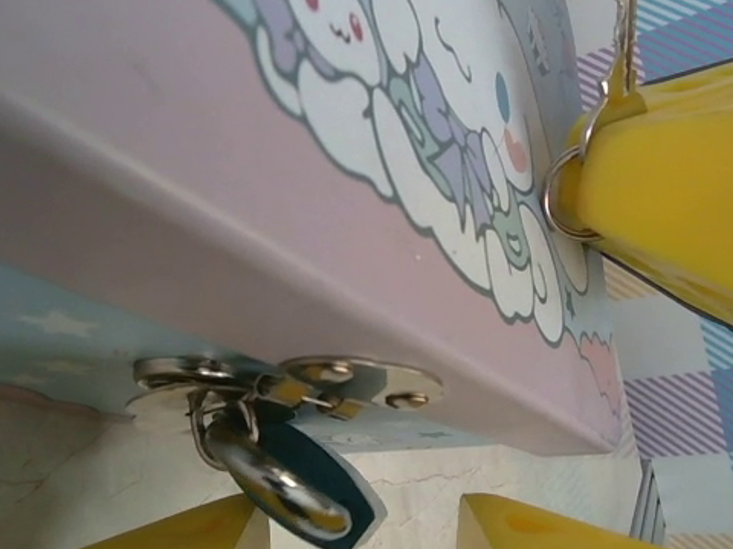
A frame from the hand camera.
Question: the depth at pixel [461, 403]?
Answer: 6.7 centimeters.

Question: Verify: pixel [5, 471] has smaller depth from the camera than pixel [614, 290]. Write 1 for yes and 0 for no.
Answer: 1

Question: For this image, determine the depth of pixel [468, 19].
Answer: 7.6 centimeters.

